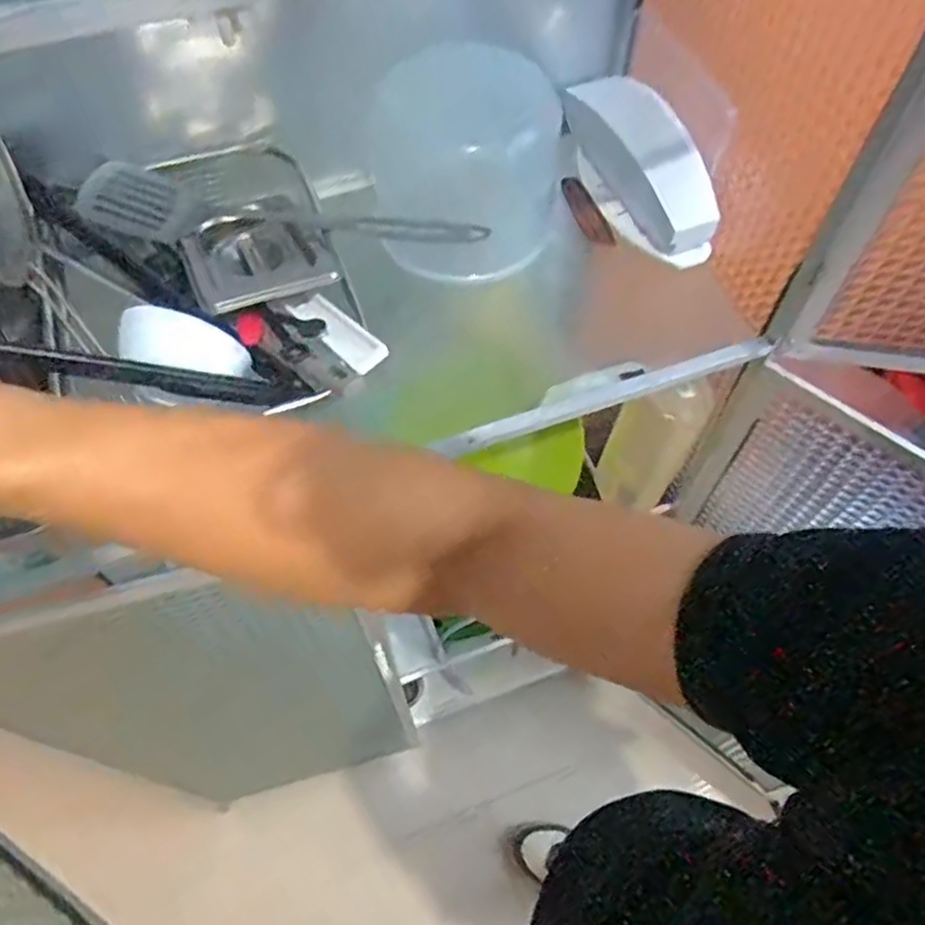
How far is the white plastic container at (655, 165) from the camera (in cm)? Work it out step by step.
Edges: (589, 81), (700, 263)
True size ≈ 19.8 cm
Apparent size = √((700 - 589)² + (263 - 81)²) = 213 px
Focal length ≈ 700 px
Depth = focal length · true size / apparent size = 700 · 19.8 / 213 = 65.1 cm
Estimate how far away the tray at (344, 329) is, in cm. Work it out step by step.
Edges: (301, 302), (376, 367)
True size ≈ 7.2 cm
Apparent size = √((376 - 301)² + (367 - 302)²) = 99 px
Depth = focal length · true size / apparent size = 700 · 7.2 / 99 = 50.9 cm
